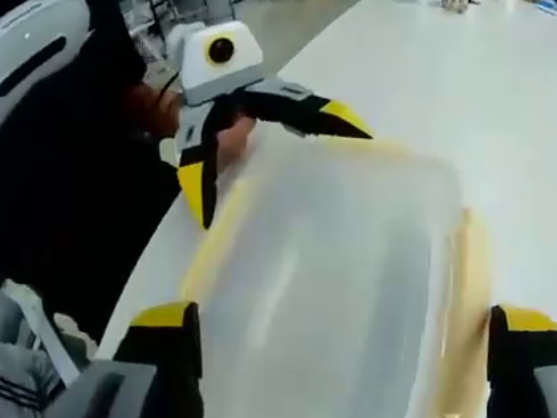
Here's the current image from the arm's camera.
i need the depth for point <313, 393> 6.3 in or so.
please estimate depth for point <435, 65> 14.6 in.
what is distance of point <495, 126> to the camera 10.1 in from the camera.
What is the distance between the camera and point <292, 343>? That's 7.4 in.
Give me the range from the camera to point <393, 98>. 13.1 in.
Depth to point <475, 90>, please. Estimated at 12.1 in.
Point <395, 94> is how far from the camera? Roughly 13.3 in from the viewpoint.
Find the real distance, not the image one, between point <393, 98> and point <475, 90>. Roughly 5.3 in.
